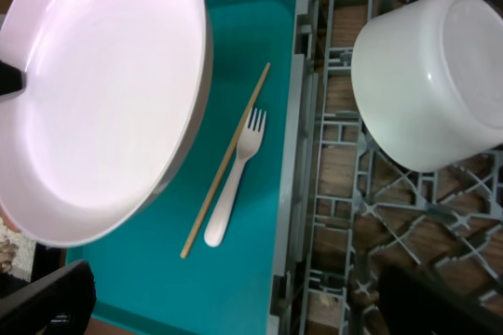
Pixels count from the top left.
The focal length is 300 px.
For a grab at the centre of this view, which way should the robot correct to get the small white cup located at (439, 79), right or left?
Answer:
right
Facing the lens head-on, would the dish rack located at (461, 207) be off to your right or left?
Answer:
left
